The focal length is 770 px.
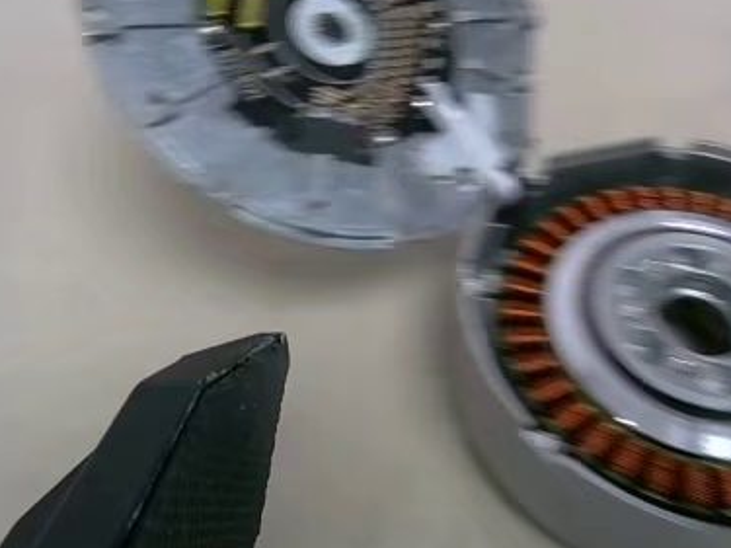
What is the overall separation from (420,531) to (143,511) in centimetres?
8.5

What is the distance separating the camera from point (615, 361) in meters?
0.136

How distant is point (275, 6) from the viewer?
0.505ft

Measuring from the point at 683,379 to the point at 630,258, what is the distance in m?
0.030

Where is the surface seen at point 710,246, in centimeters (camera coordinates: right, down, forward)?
(7.1, -0.6, 15.2)

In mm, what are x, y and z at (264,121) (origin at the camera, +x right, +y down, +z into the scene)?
(-18, -28, 145)

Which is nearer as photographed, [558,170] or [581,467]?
[581,467]

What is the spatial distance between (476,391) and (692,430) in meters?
0.038

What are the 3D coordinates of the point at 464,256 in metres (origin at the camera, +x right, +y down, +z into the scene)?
(0.019, -0.003, 0.147)

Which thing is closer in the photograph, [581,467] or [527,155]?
[581,467]

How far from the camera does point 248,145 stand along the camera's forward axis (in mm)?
141

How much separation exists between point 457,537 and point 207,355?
0.229ft

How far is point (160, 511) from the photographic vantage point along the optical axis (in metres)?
0.066

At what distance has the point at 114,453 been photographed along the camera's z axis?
6.9cm

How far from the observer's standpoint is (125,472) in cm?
6.7

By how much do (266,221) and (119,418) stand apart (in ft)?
0.218

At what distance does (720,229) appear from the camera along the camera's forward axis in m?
0.157

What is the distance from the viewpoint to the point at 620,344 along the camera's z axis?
13.8 cm

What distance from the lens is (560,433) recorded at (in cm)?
12.5

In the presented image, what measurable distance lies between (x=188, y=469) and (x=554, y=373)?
83 millimetres
